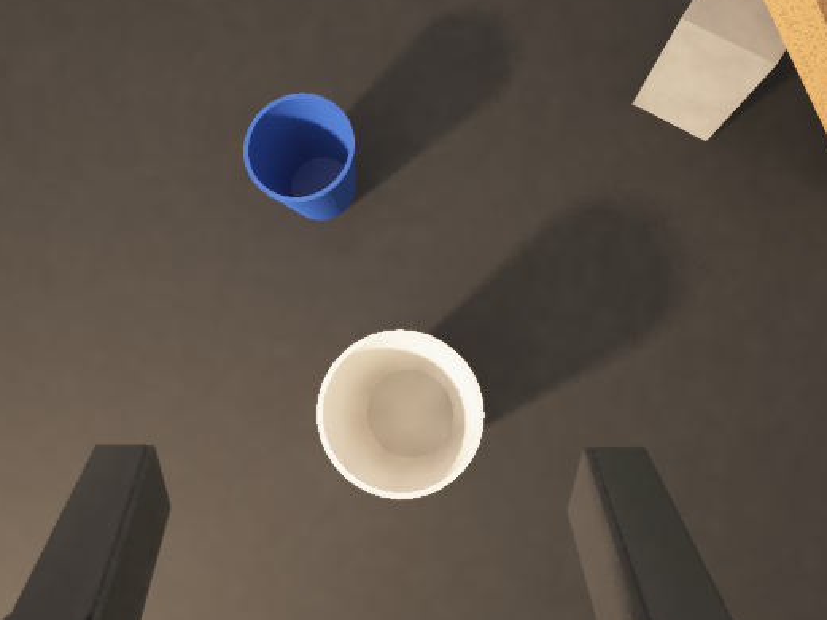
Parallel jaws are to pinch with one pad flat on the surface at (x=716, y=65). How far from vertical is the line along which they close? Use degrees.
90 deg.

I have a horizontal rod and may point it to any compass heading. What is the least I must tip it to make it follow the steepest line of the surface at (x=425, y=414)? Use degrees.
0 deg.

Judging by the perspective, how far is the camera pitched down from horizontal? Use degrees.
81 deg.

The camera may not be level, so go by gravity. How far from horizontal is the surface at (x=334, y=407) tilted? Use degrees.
82 deg.

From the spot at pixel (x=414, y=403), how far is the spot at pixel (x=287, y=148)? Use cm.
19.1 cm.

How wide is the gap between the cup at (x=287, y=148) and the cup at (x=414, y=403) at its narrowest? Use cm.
9.3 cm.

